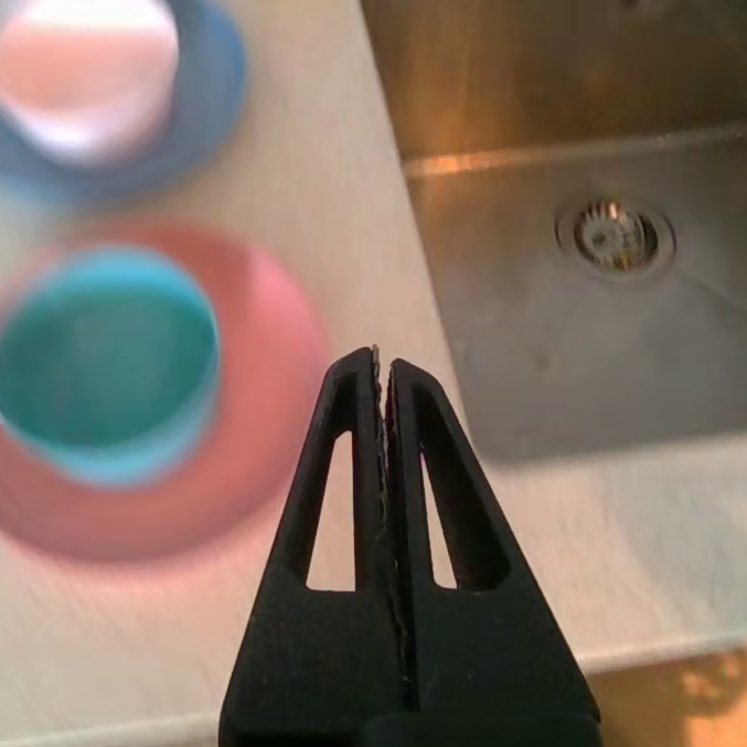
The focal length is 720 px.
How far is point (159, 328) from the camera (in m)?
0.360
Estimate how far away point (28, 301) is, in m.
0.350
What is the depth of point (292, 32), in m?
0.493
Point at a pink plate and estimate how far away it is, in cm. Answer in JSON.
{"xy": [70, 520], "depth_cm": 33.7}
